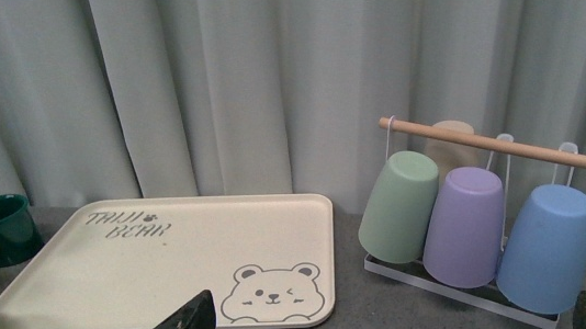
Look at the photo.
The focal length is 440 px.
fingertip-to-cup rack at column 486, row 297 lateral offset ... Right 14.5 centimeters.
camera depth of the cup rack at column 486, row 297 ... 48.8 centimeters.
